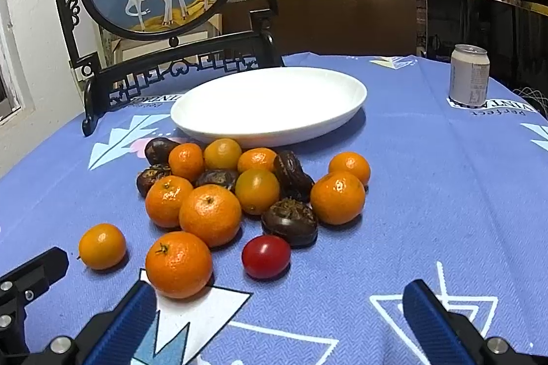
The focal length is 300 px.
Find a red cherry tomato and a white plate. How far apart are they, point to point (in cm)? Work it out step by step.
Red cherry tomato: at (266, 255), depth ≈ 18.4 cm
White plate: at (263, 106), depth ≈ 41.1 cm
Difference in the image plane ≈ 16.3 cm
Depth difference = 41.1 - 18.4 = 22.7 cm
Straight-line distance = √(difference in the image plane² + depth difference²) = √(16.3² + 22.7²) = 27.9 cm
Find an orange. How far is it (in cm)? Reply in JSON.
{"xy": [179, 265], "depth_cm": 16.9}
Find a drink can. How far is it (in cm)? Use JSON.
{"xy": [470, 64], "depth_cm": 34.2}
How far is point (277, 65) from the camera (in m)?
0.52
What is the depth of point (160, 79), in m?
0.52
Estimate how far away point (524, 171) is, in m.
0.24
